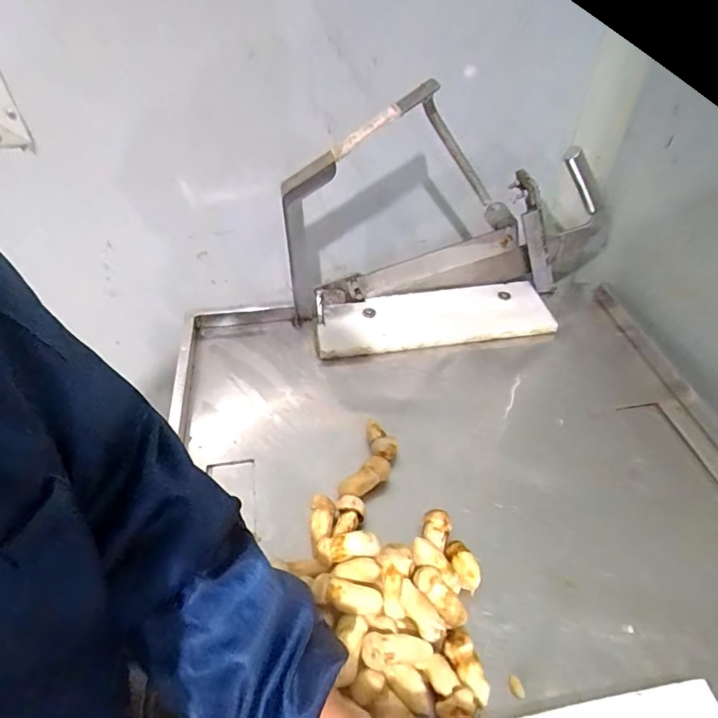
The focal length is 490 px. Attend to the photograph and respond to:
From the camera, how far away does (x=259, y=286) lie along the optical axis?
2.394 feet

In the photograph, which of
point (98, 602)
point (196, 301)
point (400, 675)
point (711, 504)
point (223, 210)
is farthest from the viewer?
point (196, 301)

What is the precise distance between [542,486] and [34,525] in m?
0.451

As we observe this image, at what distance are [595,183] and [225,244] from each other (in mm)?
515

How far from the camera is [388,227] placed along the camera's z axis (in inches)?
28.65

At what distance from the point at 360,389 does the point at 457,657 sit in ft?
1.019

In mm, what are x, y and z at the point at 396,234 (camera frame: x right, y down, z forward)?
(58, -189, 740)

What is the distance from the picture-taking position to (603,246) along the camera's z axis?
2.260 feet

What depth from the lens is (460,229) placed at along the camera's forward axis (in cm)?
72.4

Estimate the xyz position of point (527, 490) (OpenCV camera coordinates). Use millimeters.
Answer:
(173, 134, 496)

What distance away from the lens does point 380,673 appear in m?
0.360

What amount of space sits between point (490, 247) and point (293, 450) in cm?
38.1

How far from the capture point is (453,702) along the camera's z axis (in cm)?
34.9

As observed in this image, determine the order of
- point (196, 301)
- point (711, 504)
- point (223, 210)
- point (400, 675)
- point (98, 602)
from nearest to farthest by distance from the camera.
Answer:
point (98, 602) → point (400, 675) → point (711, 504) → point (223, 210) → point (196, 301)

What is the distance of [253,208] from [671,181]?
56.0 centimetres

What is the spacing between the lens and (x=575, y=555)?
1.473ft

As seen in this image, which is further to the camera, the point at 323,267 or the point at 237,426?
the point at 323,267

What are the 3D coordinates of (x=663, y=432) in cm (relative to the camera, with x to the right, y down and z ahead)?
(33.2, 8.0, 52.9)

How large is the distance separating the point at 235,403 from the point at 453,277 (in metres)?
0.349

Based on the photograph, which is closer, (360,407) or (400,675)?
(400,675)

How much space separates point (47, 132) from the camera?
63.2 centimetres

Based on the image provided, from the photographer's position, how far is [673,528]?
1.493 feet

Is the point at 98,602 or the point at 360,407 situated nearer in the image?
the point at 98,602
